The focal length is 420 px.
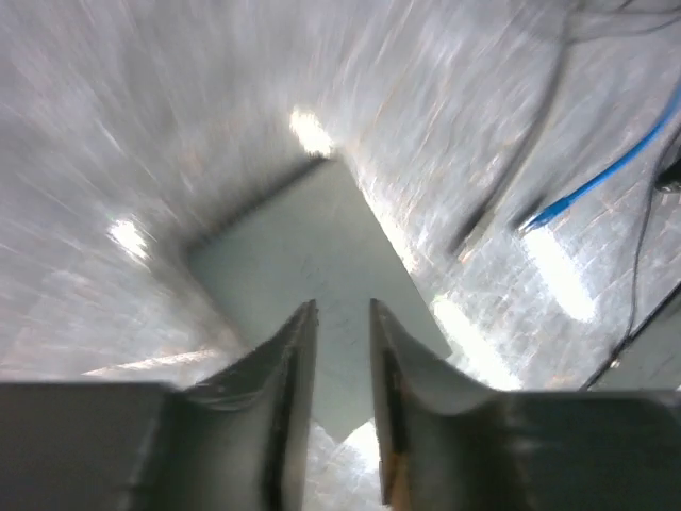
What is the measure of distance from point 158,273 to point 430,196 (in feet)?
0.581

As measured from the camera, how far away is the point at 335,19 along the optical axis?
23.2 cm

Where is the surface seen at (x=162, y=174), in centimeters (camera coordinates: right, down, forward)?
(-9.8, -4.4, 22.0)

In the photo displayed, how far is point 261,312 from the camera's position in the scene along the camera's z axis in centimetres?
23.4

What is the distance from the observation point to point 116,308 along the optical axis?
229mm

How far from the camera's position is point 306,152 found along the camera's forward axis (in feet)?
0.804

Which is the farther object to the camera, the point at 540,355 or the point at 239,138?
the point at 540,355

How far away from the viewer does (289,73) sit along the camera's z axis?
0.230 metres

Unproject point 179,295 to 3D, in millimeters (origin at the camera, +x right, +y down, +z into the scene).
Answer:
(-96, 22, 239)

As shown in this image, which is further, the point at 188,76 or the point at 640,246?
the point at 640,246

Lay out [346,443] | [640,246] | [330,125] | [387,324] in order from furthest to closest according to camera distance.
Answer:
[640,246] → [346,443] → [330,125] → [387,324]

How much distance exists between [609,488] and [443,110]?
0.882ft

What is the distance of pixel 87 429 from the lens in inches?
1.24

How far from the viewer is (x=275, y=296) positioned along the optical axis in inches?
9.21

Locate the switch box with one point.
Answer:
(320, 267)

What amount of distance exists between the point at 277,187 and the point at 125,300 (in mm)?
105

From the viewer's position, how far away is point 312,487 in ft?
1.018

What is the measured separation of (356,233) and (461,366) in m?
0.160
